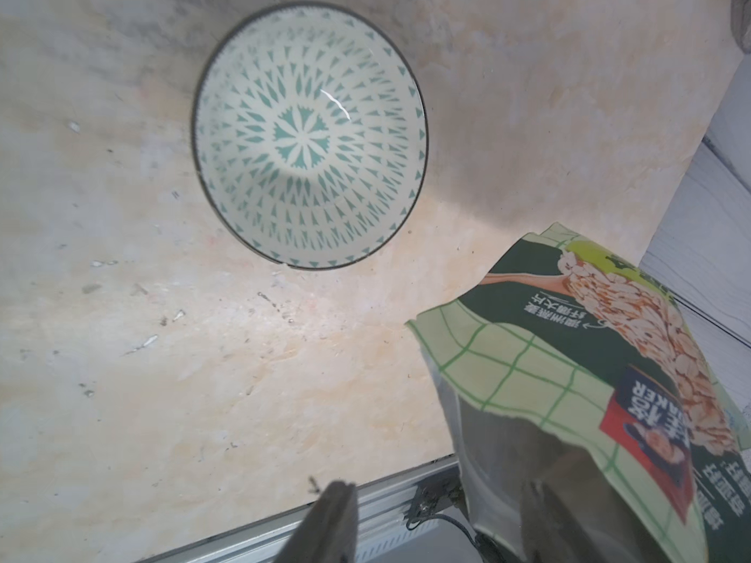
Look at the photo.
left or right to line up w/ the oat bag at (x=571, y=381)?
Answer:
Right
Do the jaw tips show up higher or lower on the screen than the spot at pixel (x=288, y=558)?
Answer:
Higher
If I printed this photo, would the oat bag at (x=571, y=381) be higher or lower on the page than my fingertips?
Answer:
Higher
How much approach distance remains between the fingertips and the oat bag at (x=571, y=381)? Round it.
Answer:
Roughly 4 centimeters
